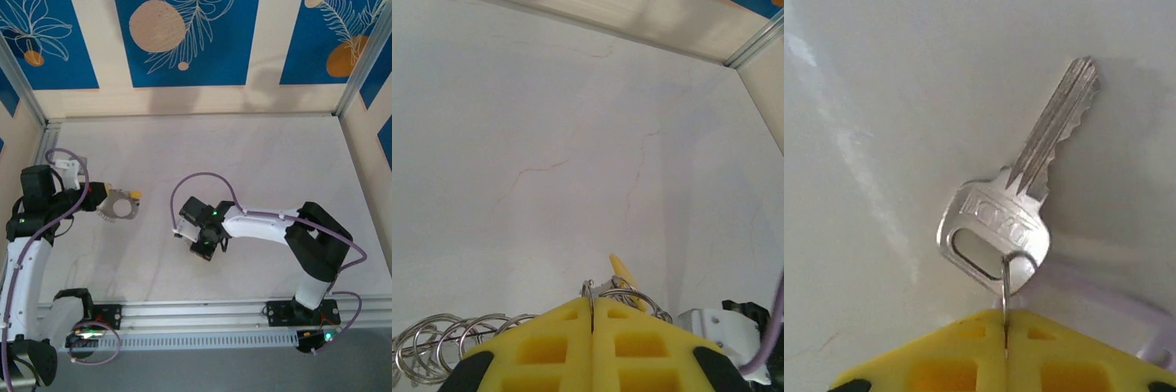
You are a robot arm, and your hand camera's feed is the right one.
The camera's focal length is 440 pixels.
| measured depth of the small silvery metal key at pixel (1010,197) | 10cm |
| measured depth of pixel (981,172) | 10cm |
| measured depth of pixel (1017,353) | 7cm |
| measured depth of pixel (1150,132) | 9cm |
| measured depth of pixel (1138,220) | 10cm |
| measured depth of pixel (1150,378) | 7cm |
